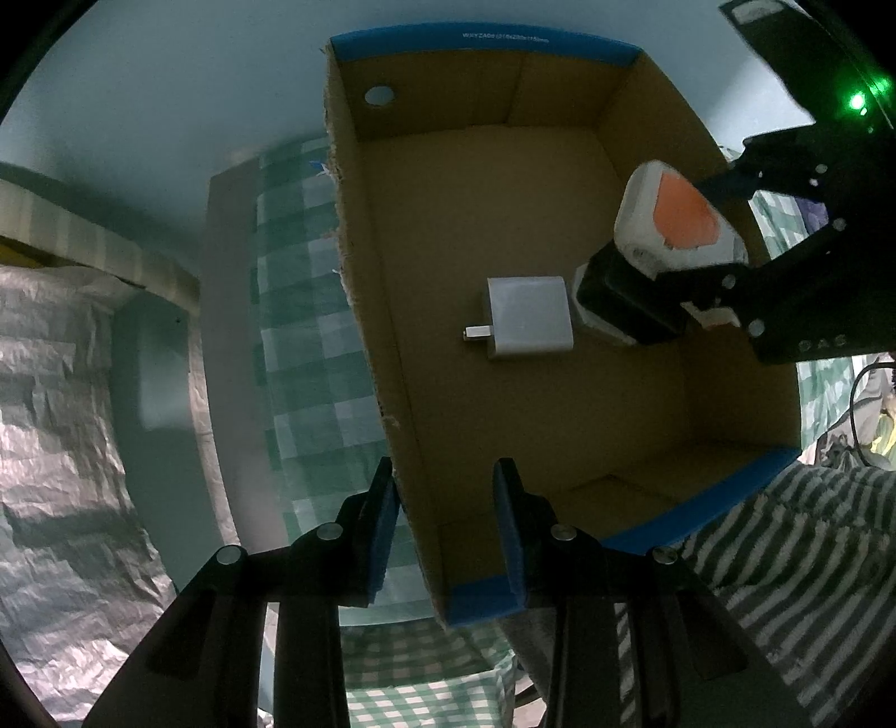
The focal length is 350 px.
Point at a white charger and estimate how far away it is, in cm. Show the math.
Pixel: (530, 325)
Opposite edges: (514, 277), (520, 356)
Size in the image = √((520 − 514)² + (356 − 277)²) = 79 px
True size ≈ 4.8 cm
Depth = focal length × true size ÷ size in the image = 350 × 4.8 ÷ 79 = 21.3 cm
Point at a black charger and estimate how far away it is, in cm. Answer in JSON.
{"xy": [622, 308], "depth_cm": 18.0}
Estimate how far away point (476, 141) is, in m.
0.23
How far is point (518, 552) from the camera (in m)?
0.07
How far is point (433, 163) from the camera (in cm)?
23.1
